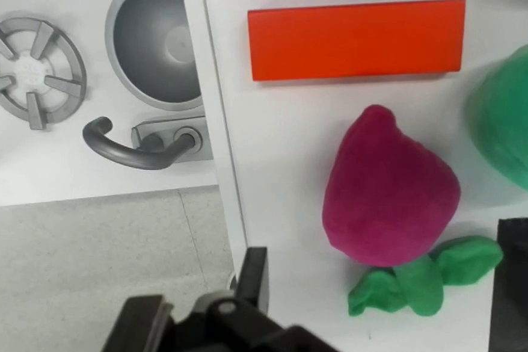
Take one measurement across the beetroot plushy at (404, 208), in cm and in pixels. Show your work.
Physical size ≈ 6.2 cm
Endpoints: (337, 249), (456, 177)
Apparent size = √((456 − 337)² + (249 − 177)²) = 139 px
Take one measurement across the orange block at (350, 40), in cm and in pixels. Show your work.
Physical size ≈ 9.0 cm
Endpoints: (250, 45), (463, 35)
Apparent size = √((463 − 250)² + (45 − 35)²) = 213 px
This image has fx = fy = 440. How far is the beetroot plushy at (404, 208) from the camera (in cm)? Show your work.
Distance = focal length × physical size ÷ apparent size = 440 × 6.2 ÷ 139 = 19.6 cm
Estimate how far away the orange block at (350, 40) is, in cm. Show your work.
Distance = focal length × physical size ÷ apparent size = 440 × 9.0 ÷ 213 = 18.6 cm
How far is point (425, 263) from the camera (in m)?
0.221
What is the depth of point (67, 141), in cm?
60.6
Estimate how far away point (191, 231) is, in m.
1.128
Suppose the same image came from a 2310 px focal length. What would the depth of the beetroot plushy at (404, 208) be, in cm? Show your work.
Distance = focal length × physical size ÷ apparent size = 2310 × 6.2 ÷ 139 = 103.0 cm
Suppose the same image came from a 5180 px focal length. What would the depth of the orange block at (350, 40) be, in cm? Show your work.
Distance = focal length × physical size ÷ apparent size = 5180 × 9.0 ÷ 213 = 218.9 cm
